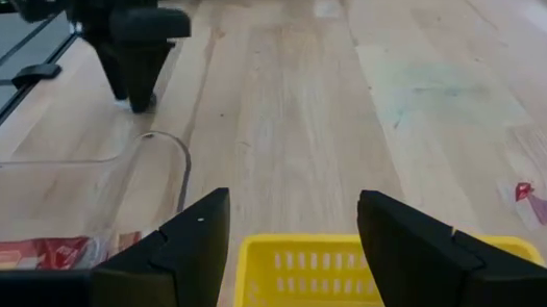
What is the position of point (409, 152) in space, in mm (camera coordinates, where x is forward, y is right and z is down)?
(305, 121, -1)

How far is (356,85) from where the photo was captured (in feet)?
1.243

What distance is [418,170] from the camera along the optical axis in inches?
11.43

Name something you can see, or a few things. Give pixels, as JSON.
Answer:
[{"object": "yellow bin", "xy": [363, 271]}]

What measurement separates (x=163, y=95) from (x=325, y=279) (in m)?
0.284

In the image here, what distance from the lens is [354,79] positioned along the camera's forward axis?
15.23 inches

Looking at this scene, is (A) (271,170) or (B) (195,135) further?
(B) (195,135)

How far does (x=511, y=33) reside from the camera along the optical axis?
0.433m

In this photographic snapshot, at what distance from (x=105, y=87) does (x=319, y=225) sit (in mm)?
317

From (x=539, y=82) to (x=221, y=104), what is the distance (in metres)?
0.339

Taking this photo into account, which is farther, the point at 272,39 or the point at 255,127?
the point at 272,39

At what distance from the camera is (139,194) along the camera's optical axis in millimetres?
290

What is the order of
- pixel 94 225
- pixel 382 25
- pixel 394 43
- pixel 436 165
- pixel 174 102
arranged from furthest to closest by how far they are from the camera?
1. pixel 382 25
2. pixel 394 43
3. pixel 174 102
4. pixel 436 165
5. pixel 94 225

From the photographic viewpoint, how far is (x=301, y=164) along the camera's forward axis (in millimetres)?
303

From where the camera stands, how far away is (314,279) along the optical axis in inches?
8.23

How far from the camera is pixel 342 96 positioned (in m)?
0.367

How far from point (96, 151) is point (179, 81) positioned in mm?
131

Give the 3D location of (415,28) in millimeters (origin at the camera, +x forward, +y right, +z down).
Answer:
(459, 193, -171)
